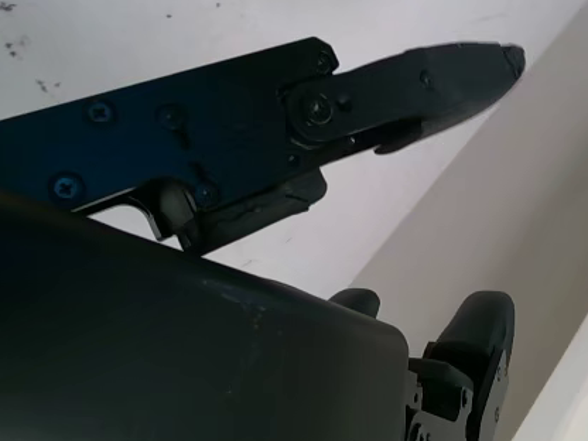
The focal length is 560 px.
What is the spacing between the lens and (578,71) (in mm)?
1015

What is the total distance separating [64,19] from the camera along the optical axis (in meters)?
0.276

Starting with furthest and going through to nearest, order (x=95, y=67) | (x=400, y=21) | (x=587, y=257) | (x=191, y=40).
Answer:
(x=587, y=257), (x=400, y=21), (x=191, y=40), (x=95, y=67)

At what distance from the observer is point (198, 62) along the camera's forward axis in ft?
1.143

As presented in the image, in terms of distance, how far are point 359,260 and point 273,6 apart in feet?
1.273

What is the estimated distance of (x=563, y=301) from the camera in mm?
877

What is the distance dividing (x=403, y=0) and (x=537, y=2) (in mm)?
340

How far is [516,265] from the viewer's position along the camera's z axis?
90.1cm

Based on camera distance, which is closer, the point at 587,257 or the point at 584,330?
the point at 584,330

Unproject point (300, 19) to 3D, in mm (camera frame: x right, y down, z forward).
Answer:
(5, -144, 394)

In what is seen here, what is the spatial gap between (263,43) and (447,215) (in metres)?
0.542

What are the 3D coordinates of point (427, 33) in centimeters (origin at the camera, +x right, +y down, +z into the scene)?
(13.3, -18.8, 53.6)

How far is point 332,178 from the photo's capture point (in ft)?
1.773

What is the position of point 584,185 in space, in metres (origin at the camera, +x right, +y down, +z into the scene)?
(0.516, -0.061, 0.931)

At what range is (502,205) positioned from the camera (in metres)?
0.912

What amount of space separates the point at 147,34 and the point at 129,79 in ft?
0.089

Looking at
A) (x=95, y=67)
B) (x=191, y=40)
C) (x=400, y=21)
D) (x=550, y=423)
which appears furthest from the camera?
(x=550, y=423)

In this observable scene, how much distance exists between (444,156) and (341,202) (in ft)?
0.746

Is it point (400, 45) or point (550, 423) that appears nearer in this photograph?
point (400, 45)

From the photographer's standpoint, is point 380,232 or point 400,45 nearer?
point 400,45

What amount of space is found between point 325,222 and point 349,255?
0.098 m

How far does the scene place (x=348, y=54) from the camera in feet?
1.500

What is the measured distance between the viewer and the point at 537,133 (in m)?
0.946
